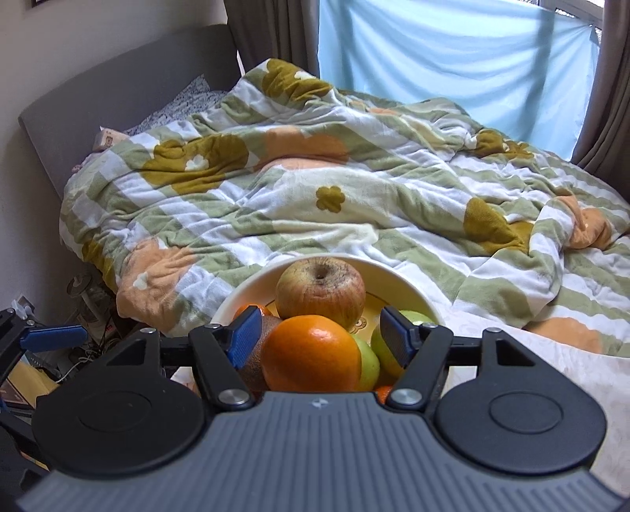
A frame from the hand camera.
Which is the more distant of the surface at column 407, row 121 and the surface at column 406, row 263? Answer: Farther: the surface at column 407, row 121
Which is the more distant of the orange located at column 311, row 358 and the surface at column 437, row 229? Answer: Farther: the surface at column 437, row 229
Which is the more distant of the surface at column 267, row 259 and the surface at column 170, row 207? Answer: Farther: the surface at column 170, row 207
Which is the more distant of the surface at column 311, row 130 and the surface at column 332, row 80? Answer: Farther: the surface at column 332, row 80
